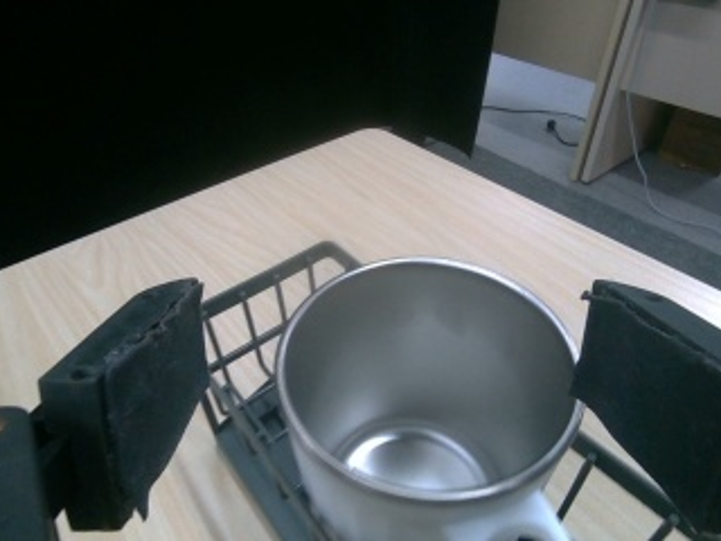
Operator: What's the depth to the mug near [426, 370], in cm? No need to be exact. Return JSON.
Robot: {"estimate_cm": 20}
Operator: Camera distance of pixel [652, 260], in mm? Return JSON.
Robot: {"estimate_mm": 399}
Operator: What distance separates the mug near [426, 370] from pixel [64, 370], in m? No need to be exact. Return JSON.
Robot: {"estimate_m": 0.15}
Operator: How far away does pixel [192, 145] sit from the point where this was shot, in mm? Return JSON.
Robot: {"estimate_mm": 941}
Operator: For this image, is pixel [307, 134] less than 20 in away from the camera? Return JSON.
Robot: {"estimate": false}
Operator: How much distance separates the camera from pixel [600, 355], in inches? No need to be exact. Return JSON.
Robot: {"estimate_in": 4}
